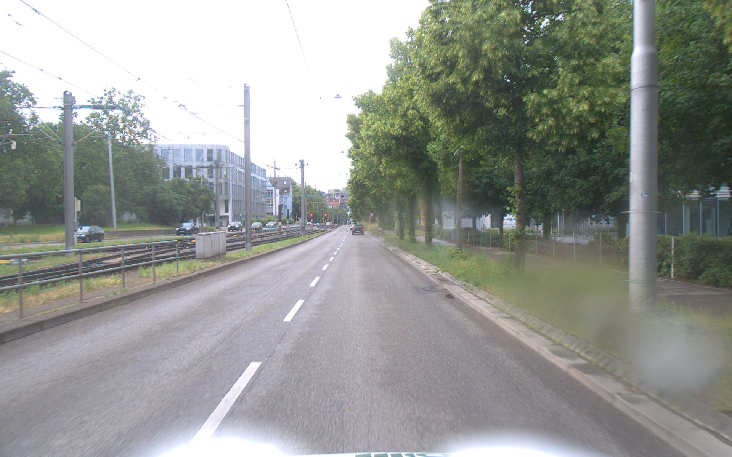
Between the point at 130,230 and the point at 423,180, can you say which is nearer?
the point at 423,180

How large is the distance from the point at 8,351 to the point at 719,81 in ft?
42.3

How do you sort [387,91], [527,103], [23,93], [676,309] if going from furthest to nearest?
[23,93]
[387,91]
[527,103]
[676,309]

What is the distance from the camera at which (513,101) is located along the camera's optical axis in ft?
48.2

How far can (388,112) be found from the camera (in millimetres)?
31863

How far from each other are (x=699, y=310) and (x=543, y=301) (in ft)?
7.89

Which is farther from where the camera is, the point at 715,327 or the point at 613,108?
the point at 613,108

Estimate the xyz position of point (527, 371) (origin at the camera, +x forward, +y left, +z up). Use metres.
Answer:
(6.42, -1.62, -1.46)

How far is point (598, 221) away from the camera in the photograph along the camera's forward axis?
23.5 m

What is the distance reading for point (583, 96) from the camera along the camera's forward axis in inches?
485

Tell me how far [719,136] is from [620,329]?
8.03 metres

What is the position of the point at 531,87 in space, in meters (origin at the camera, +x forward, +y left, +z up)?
(13.44, -3.48, 2.85)

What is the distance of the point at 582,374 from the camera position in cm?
635

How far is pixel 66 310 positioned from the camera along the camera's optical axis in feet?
32.6

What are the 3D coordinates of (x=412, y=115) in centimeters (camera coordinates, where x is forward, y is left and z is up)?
(3007, -198, 509)

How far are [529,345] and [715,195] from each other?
8830 mm

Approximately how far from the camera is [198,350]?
767 centimetres

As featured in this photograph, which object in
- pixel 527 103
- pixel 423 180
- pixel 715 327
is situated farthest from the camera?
pixel 423 180

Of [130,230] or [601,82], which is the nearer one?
[601,82]

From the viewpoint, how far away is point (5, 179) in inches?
2244

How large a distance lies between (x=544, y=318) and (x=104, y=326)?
6.60 metres

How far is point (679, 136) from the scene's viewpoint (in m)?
14.6

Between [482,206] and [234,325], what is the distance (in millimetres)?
34898
